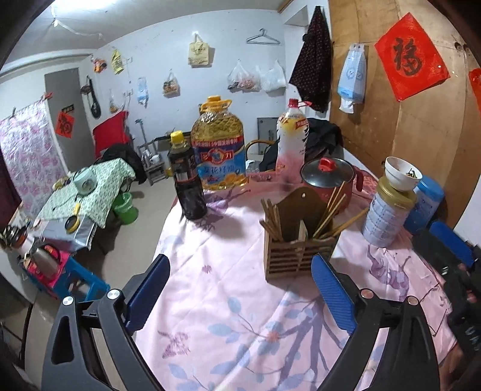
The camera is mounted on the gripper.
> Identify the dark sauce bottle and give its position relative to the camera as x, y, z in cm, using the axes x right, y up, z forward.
(-15.5, 12.7, 44.5)
